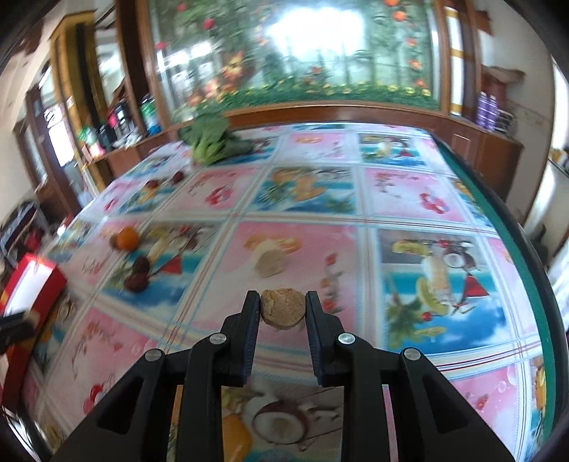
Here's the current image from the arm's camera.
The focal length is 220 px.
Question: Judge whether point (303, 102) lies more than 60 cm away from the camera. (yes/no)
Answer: Yes

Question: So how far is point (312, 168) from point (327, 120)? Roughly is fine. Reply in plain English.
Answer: Approximately 90 cm.

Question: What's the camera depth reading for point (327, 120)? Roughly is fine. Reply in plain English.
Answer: Maybe 102 cm.

